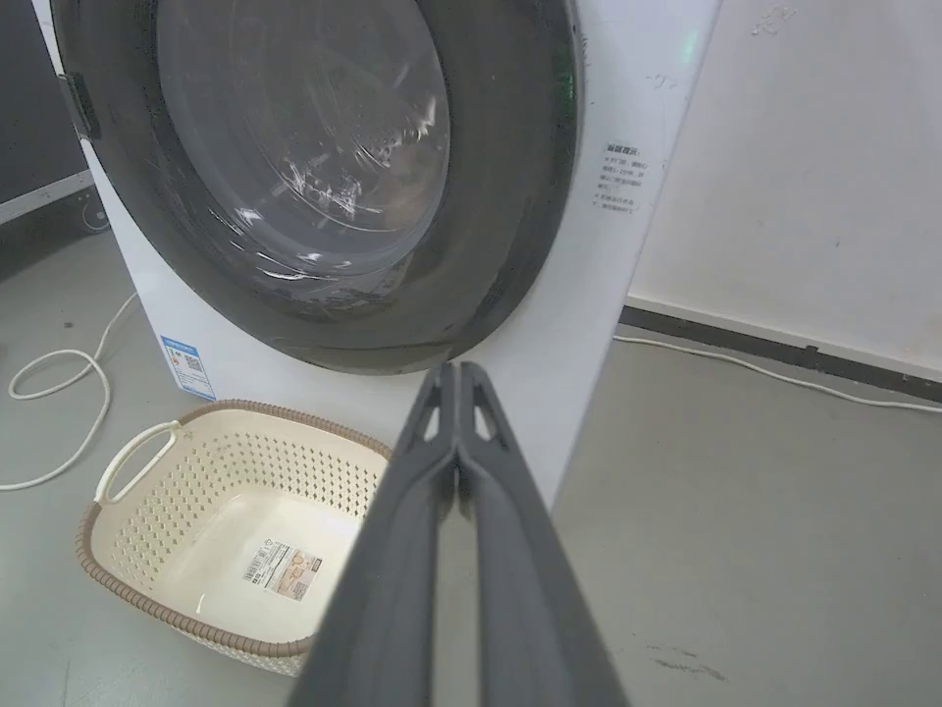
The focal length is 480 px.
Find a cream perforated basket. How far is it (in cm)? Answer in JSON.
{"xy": [214, 543], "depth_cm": 60.4}
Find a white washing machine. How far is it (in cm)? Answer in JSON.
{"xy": [380, 160], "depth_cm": 42.9}
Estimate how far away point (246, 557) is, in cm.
59.3
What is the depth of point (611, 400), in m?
0.846
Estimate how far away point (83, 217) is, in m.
1.211
